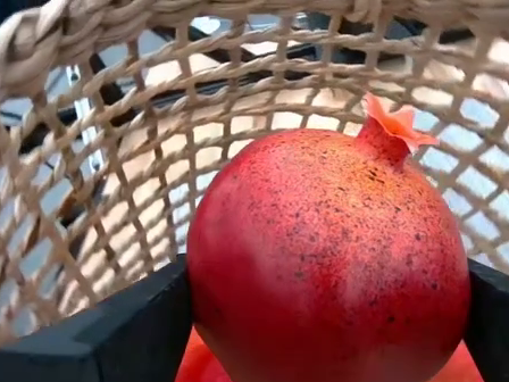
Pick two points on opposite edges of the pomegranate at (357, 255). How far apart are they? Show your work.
Physical size ≈ 6.6 cm
Endpoints: (193, 299), (457, 229)
Apparent size = √((457 − 193)² + (299 − 229)²) = 273 px
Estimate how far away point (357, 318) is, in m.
0.076
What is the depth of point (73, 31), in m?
0.139
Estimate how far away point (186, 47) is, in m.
0.187
